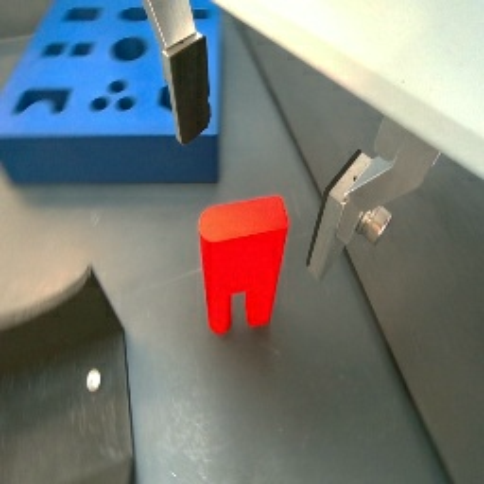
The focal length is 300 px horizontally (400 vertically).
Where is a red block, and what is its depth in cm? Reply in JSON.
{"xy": [241, 242], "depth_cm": 17.1}
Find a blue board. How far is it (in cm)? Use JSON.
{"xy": [87, 99], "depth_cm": 30.4}
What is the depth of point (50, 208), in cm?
30.4
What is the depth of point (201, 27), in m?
0.374
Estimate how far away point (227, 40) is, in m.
0.459
